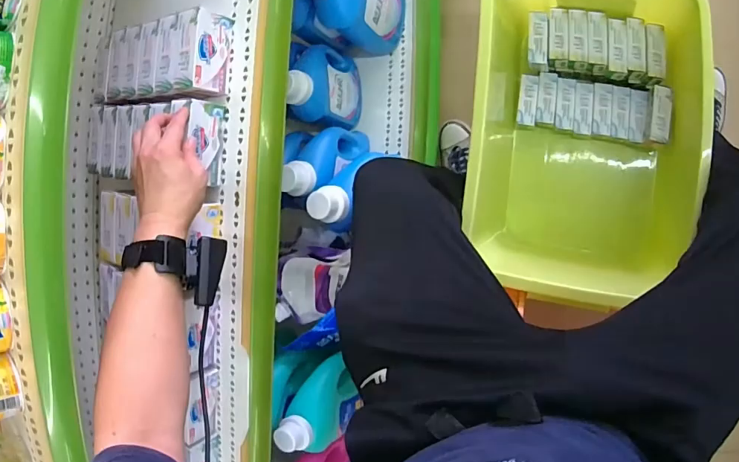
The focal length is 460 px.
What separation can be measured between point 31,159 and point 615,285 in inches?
30.04

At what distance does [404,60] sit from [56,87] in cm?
67.0

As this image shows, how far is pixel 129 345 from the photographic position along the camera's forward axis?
0.34 meters

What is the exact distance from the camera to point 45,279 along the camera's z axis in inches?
10.73

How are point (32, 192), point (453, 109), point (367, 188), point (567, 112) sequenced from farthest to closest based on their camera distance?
point (453, 109)
point (567, 112)
point (367, 188)
point (32, 192)

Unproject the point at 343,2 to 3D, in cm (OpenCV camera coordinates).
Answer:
(-3.4, -35.3, 64.8)

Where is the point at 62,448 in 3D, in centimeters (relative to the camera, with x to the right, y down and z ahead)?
(-25.8, 20.0, 30.1)

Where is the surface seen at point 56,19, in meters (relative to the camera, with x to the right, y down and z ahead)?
(-0.226, -0.154, 0.250)

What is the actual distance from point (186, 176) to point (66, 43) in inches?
7.06

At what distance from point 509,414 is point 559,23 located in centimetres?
66.7

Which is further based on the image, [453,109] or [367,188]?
[453,109]

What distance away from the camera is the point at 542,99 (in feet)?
2.62

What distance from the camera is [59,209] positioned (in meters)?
0.27

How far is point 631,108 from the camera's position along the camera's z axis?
73.3 cm

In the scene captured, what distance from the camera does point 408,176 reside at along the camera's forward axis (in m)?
0.54

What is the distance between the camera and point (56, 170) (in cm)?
26.7

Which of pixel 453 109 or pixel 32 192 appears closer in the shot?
pixel 32 192

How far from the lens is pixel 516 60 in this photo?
83.4 cm

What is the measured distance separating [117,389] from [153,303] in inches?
3.30

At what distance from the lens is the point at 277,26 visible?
1.612ft

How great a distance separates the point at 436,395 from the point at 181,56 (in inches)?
17.59

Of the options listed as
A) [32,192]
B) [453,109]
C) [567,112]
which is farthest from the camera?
[453,109]
